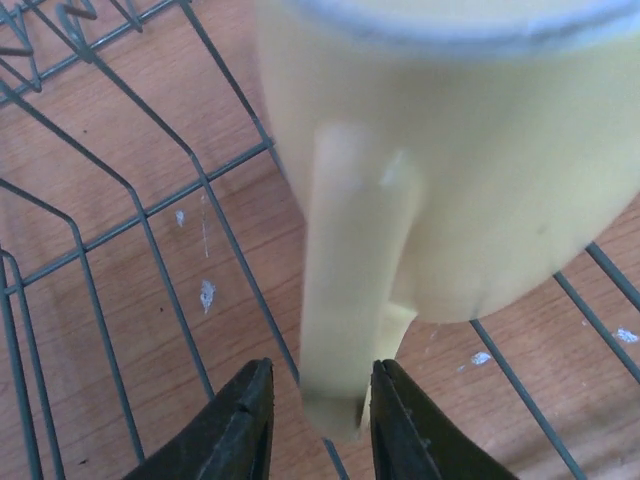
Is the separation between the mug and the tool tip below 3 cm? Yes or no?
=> no
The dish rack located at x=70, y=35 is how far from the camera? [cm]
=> about 21.7 cm
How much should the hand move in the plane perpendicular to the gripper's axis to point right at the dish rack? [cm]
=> 14.2 cm left; 8.5 cm up
